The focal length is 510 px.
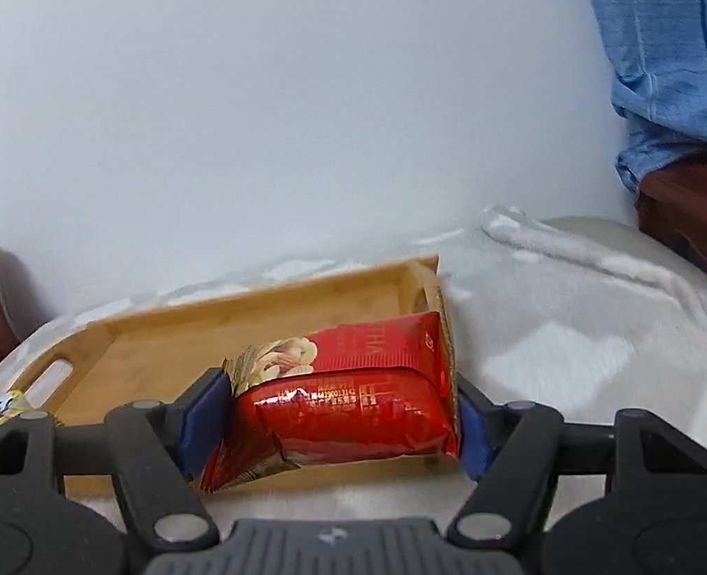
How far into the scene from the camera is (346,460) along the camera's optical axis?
12.8 cm

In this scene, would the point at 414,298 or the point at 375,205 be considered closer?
the point at 414,298

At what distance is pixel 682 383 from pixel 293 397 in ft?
0.846

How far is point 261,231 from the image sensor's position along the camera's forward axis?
2.289 ft

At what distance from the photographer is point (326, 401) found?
12.4 cm

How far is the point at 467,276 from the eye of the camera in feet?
1.610

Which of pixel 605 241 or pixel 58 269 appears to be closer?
pixel 605 241

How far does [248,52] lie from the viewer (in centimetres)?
60.3

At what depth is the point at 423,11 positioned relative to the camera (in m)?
0.575

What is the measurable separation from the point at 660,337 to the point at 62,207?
765 mm

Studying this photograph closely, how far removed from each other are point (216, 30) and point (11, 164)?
390 mm

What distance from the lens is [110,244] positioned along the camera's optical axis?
713mm

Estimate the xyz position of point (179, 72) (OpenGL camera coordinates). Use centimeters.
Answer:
(-22.6, 27.9, -61.3)

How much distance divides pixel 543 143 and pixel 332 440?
2.015ft

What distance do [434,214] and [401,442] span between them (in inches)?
22.91

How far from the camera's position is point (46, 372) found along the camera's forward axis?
0.427 meters

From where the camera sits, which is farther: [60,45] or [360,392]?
[60,45]

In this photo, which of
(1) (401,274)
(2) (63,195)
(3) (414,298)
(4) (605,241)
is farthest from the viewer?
(2) (63,195)

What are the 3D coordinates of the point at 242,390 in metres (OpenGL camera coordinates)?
(-0.029, -0.027, -0.133)

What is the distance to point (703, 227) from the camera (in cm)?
43.6

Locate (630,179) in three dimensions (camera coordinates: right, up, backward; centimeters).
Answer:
(34.7, 12.9, -57.6)

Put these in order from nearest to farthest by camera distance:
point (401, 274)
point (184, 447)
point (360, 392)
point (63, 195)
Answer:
point (184, 447)
point (360, 392)
point (401, 274)
point (63, 195)

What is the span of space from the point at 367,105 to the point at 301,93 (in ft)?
0.276
